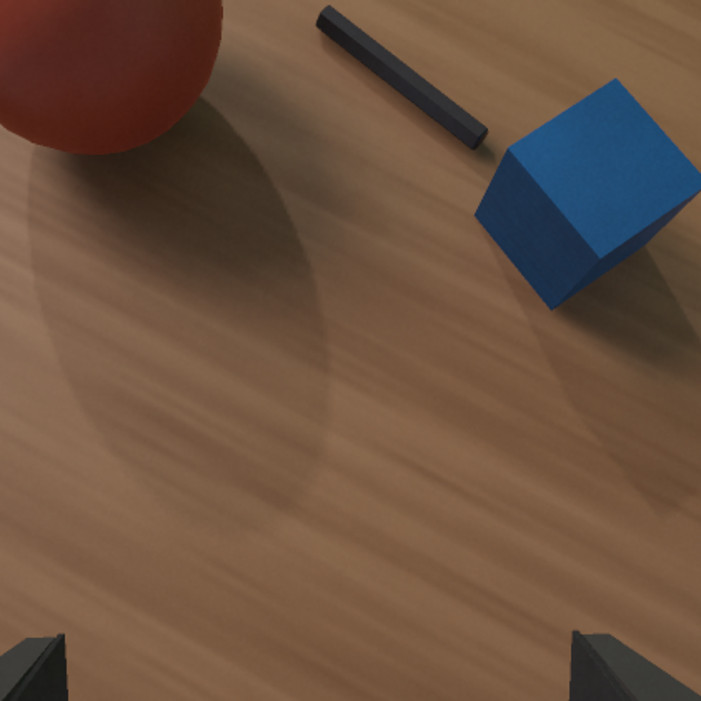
The side offset from the fingertips to the ball works out to 1.9in left.
In this image, the cube sits on the gripper's right.
Ignoring sideways offset, the driver bit is ahead of the fingertips along the tool axis by 3.7in.
Horizontally, the driver bit is offset from the gripper to the right.
The TCP must translate sideways to align with the spot at [590, 238], by 2.4in right.
Measured along the approach axis, the fingertips are short of the cube by 2.1in.
